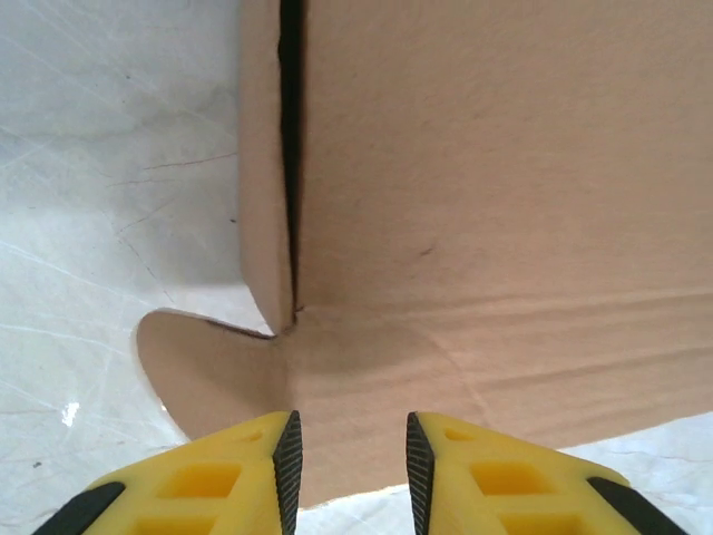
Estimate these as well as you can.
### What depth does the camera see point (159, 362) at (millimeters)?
approx. 143 millimeters

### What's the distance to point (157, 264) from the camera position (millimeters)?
approx. 134 millimeters

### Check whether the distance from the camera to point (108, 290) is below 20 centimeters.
yes

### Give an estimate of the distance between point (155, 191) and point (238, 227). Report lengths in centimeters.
approx. 2.6 centimeters

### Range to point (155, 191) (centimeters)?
approx. 12.8 centimeters

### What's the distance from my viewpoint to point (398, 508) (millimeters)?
approx. 199 millimeters

